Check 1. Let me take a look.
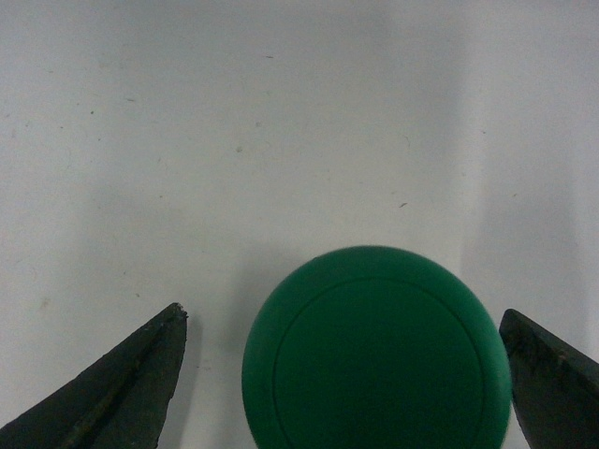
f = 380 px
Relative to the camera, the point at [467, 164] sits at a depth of 13.8 cm.
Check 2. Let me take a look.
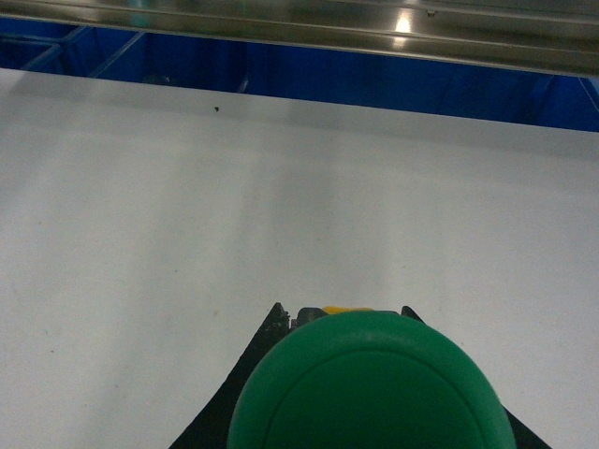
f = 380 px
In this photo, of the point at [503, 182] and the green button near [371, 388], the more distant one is the point at [503, 182].
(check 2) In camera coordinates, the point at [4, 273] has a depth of 26.1 cm.
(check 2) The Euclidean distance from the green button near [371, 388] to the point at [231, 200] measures 25.3 cm.
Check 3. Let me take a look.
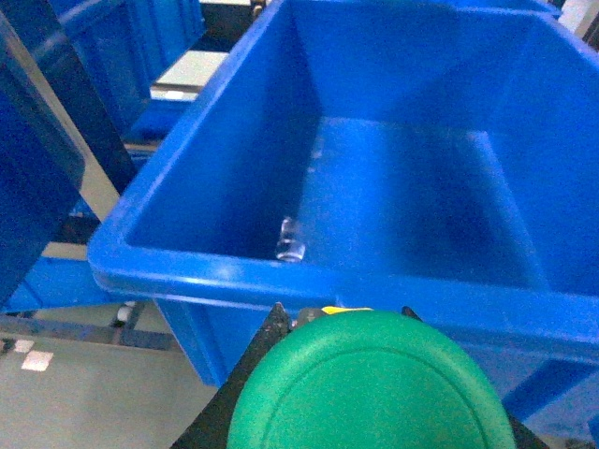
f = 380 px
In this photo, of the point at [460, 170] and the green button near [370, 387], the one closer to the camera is the green button near [370, 387].
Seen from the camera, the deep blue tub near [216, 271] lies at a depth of 16.1 cm.
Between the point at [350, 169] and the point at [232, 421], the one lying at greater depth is the point at [350, 169].
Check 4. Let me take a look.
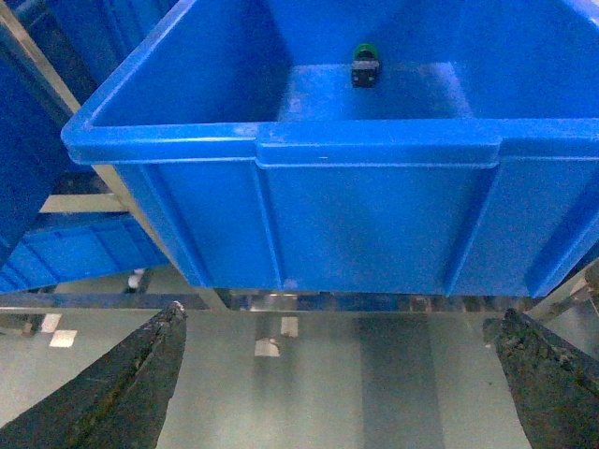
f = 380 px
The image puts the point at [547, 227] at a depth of 23.9 cm.
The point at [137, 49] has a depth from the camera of 29.1 cm.
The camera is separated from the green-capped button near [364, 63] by 56.1 cm.
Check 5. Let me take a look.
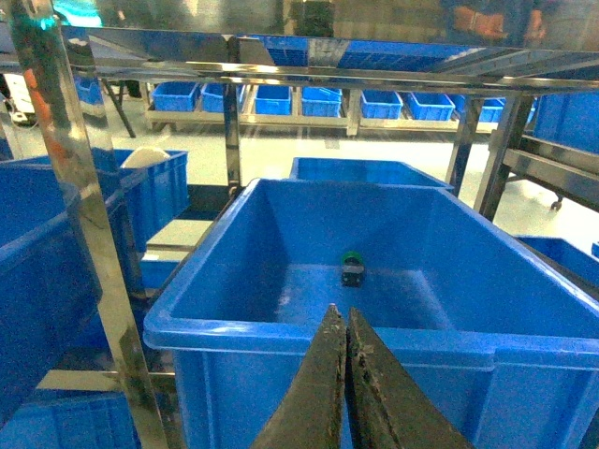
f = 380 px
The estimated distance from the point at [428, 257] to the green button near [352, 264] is 14.9 cm.
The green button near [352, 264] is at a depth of 69.4 cm.
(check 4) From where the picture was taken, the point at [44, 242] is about 77.5 cm away.
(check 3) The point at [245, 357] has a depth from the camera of 7.7 cm.
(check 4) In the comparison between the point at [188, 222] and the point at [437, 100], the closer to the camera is the point at [188, 222].
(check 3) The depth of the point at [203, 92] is 28.3 cm.
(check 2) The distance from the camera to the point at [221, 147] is 32.9 cm.
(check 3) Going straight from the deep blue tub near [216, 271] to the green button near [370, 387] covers 11.2 cm.
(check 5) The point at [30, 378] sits 41.0 cm from the camera.
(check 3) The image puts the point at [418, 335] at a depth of 6.5 cm.
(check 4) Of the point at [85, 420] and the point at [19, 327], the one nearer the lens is the point at [85, 420].
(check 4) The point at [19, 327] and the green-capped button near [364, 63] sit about 116.7 cm from each other.
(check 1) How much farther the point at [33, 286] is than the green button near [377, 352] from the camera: 6.6 cm.
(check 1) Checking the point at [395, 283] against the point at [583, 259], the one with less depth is the point at [395, 283].
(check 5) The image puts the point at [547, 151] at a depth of 94.4 cm.
